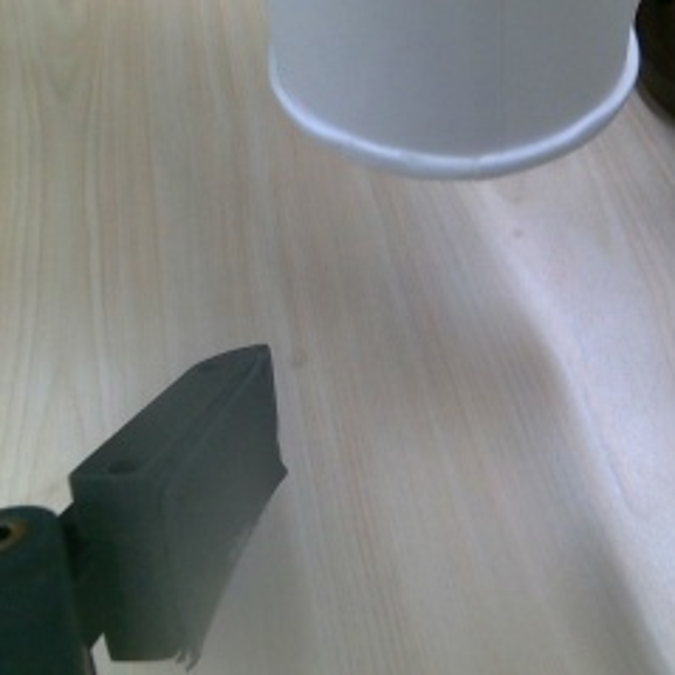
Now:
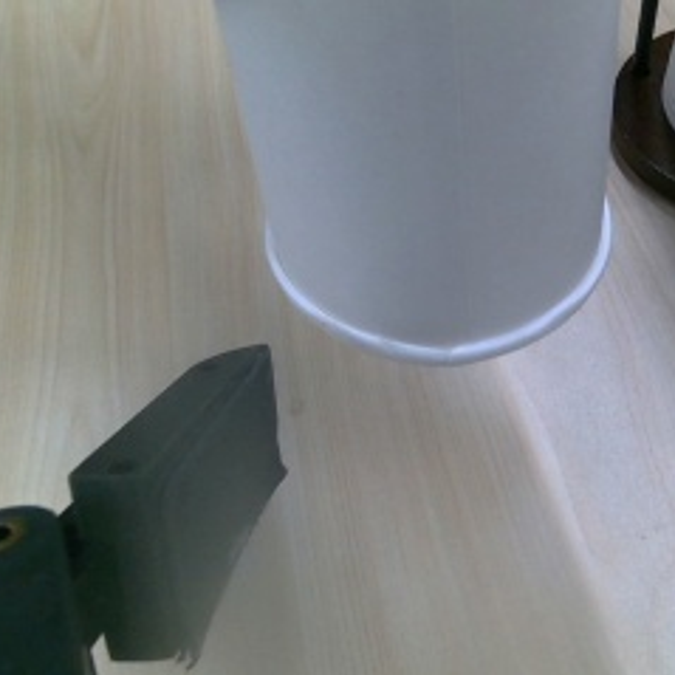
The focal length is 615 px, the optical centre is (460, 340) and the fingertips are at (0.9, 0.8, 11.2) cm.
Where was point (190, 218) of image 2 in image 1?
[179, 164]
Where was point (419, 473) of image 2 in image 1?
[436, 425]
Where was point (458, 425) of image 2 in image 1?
[478, 373]
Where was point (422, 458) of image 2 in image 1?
[438, 410]
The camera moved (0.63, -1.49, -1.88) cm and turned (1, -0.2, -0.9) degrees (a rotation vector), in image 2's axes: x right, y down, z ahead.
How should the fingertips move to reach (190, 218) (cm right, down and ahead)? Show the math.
In image 1: (179, 164)
Lens distortion: small
Corrected for the turn = (179, 164) rotated by (-1, 0.2, 0.9) degrees = (186, 171)
Parallax in y = 171 − 218 = -47 px
Pixels from centre = 171 − 340 = -169 px
Depth = (focal length × move down − pixels from centre × move ahead) ÷ parallax = (615 × (-1.49) − (-169) × (-1.88)) ÷ (-47) = (-916.35 − 317.72) ÷ (-47) = -1234.07 ÷ (-47) = 26.3 cm
Right of the camera = (x − centre x) × depth ÷ focal length = (190 − 460) × 26.3 ÷ 615 = -11.5 cm
Down from the camera = (y − centre y) × depth ÷ focal length = (218 − 340) × 26.3 ÷ 615 = -5.2 cm
Offset = (right, down, depth) − fingertips = (-11.5, -5.2, 26.3) − (0.9, 0.8, 11.2) = (-12.4, -6.0, 15.1) cm
Between the fingers? no
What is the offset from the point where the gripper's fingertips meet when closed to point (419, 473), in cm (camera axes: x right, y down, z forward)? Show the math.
In image 1: (436, 425)
Lens distortion: small
Corrected for the turn = (436, 425) rotated by (-1, 0.2, 0.9) degrees = (437, 436)
Parallax in y = 436 − 473 = -37 px
Pixels from centre = 436 − 340 = 96 px
Depth = (focal length × move down − pixels from centre × move ahead) ÷ parallax = (615 × (-1.49) − 96 × (-1.88)) ÷ (-37) = (-916.35 − (-180.48)) ÷ (-37) = -735.87 ÷ (-37) = 19.9 cm
Right of the camera = (x − centre x) × depth ÷ focal length = (419 − 460) × 19.9 ÷ 615 = -1.3 cm
Down from the camera = (y − centre y) × depth ÷ focal length = (473 − 340) × 19.9 ÷ 615 = 4.3 cm
Offset = (right, down, depth) − fingertips = (-1.3, 4.3, 19.9) − (0.9, 0.8, 11.2) = (-2.2, 3.5, 8.7) cm
Between the fingers? no
